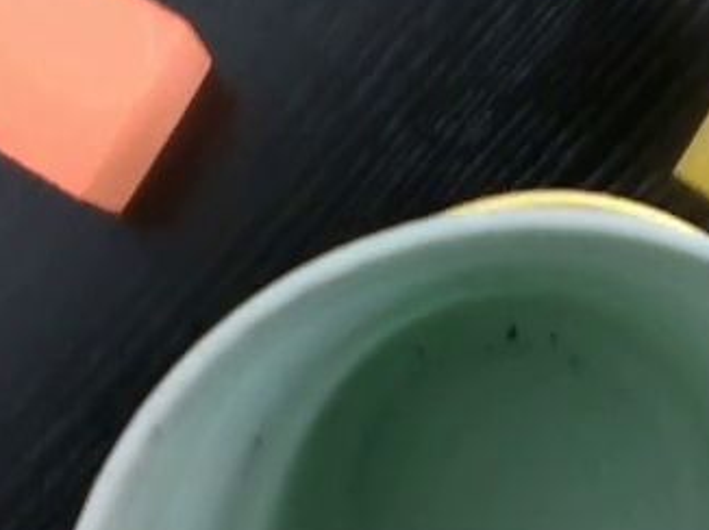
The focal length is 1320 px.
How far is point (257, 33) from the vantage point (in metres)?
0.279

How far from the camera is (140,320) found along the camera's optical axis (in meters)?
0.272

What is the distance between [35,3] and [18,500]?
9.8 cm

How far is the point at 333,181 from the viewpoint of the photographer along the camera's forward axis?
27.4 centimetres

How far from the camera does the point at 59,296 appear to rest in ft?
0.897

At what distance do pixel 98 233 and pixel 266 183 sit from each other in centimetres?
3.6

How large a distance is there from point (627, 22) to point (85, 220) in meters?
0.120

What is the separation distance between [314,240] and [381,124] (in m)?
0.028

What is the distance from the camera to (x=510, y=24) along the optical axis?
0.913ft

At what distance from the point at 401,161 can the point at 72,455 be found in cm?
8.9

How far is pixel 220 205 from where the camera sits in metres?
0.274

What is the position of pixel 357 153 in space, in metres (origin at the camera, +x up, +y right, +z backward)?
(0.023, 0.001, -0.275)

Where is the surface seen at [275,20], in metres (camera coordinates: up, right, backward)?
(0.051, -0.017, -0.279)

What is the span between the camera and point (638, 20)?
0.278 meters

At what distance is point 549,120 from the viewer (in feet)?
0.905

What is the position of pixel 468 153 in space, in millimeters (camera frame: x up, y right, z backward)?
(23, 24, -275)

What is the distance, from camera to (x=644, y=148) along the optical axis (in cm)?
27.4
